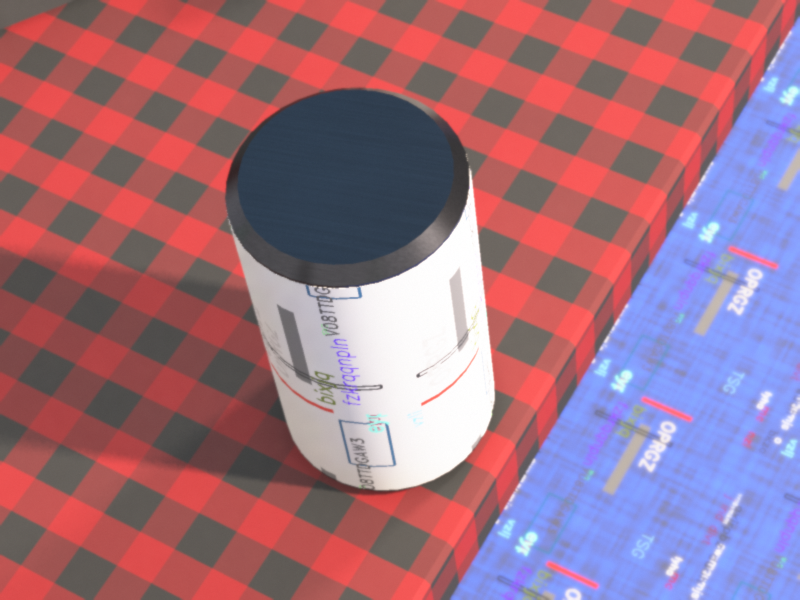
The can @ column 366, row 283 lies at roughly fifty-one centimetres from the camera.
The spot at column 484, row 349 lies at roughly fifty-nine centimetres from the camera.
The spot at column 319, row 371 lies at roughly fifty-five centimetres from the camera.
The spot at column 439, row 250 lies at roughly fifty-two centimetres from the camera.
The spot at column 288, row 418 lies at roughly sixty-one centimetres from the camera.
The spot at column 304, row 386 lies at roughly fifty-seven centimetres from the camera.
